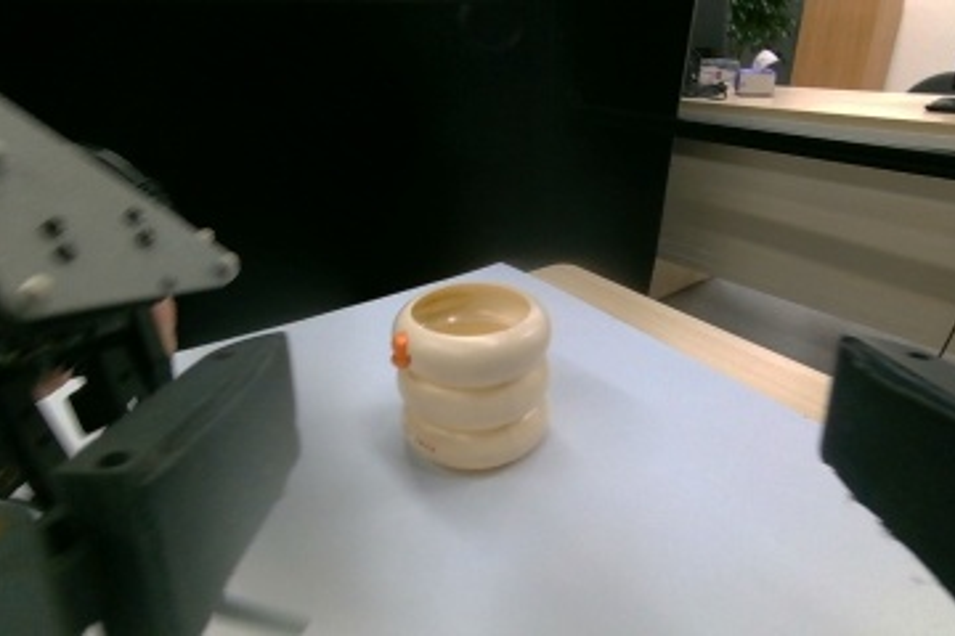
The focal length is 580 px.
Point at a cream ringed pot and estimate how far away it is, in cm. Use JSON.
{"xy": [473, 369], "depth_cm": 33.5}
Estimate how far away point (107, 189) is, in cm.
16.5
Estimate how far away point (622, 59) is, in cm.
120.4
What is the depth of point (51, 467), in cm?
17.8
